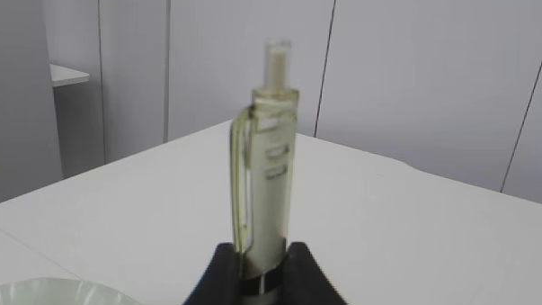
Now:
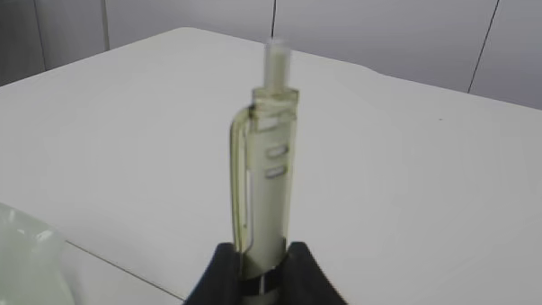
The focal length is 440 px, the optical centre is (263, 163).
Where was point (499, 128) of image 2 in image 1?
[532, 230]
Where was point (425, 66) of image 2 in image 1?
[459, 163]
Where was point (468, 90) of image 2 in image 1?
[501, 189]
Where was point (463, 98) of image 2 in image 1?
[497, 198]
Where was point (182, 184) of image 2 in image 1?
hidden
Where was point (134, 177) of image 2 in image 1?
[204, 263]
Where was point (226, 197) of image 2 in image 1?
hidden
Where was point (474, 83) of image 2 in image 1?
[505, 183]
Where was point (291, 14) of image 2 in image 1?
[334, 112]
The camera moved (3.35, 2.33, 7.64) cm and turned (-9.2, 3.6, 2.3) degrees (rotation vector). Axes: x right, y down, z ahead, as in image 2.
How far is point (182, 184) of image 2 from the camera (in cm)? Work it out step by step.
In image 1: hidden, so can't triangulate
Depth ≈ 45.4 cm
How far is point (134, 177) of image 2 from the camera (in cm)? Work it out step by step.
In image 1: (204, 263)
Lens distortion: small
With the camera's turn undone = (204, 263) rotated by (9.2, -3.6, -2.3) degrees = (180, 194)
Disparity in x = 180 - 134 = 46 px
Pixels from centre = 180 - 263 = -83 px
Depth = (focal length × move right - pixels from centre × move ahead) / disparity = (440 × 3.35 - (-83) × 7.64) / 46 = (1474 - (-634.12)) / 46 = 2108.12 / 46 = 45.8 cm
